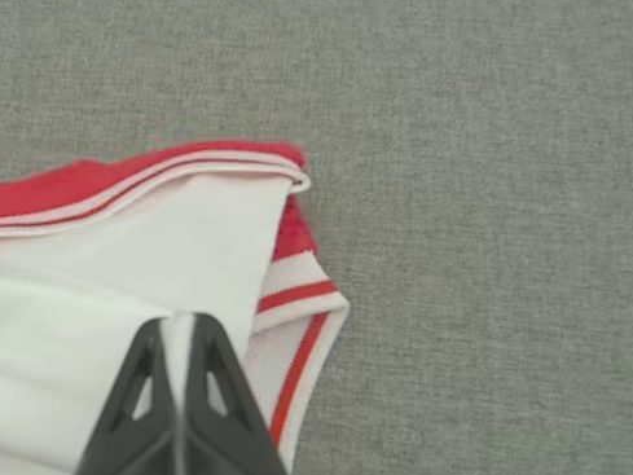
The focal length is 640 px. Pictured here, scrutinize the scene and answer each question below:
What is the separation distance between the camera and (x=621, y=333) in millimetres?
193

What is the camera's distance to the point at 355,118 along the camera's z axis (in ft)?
0.71

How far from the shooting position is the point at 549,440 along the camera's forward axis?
17.6 cm

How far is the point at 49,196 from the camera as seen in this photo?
168mm

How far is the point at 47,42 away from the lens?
217mm

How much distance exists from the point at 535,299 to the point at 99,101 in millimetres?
144

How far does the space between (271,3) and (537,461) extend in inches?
6.63

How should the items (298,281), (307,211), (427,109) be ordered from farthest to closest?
(427,109) > (307,211) > (298,281)

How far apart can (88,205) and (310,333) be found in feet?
0.22

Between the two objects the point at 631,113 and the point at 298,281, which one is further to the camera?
the point at 631,113

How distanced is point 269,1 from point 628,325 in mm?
152

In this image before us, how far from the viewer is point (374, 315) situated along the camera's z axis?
18.4 centimetres

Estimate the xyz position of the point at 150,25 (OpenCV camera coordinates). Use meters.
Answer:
(-0.058, -0.076, 0.226)

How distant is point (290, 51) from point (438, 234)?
0.265 ft

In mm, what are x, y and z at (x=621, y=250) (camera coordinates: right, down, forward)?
(84, 4, 205)

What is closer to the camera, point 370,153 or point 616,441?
point 616,441

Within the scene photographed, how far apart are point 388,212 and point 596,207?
0.195 ft

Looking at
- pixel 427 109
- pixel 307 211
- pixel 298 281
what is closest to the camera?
pixel 298 281

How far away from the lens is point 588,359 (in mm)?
188

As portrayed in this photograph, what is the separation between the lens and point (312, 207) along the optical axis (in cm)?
19.8

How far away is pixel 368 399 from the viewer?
173 mm

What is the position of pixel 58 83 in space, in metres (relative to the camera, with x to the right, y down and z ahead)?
(-0.086, -0.053, 0.208)

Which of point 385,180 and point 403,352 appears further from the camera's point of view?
point 385,180
